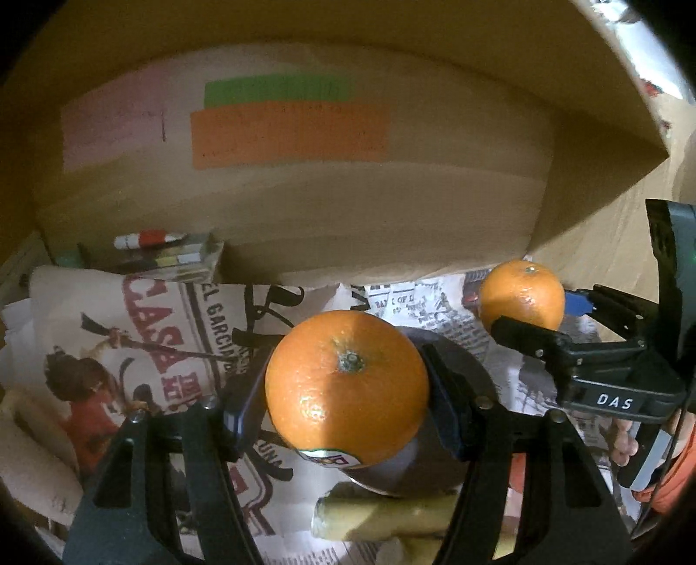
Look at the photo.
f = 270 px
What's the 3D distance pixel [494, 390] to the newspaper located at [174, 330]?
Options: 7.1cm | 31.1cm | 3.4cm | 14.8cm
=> 31.1cm
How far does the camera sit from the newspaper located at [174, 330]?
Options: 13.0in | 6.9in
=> 6.9in
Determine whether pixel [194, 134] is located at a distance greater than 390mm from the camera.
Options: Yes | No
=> No
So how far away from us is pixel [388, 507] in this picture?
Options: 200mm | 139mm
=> 139mm
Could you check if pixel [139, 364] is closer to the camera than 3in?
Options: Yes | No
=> No
